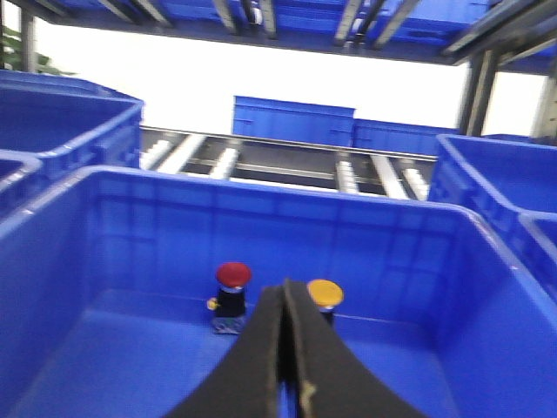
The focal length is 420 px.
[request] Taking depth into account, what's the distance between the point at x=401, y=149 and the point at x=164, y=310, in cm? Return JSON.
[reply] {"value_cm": 113.8}
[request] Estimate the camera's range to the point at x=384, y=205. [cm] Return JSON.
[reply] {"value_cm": 44.5}
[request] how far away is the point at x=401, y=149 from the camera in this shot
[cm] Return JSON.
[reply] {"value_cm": 144.5}
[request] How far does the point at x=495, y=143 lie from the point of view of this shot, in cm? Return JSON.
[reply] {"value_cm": 69.8}
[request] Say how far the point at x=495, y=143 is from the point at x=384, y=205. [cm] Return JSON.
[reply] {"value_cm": 36.2}
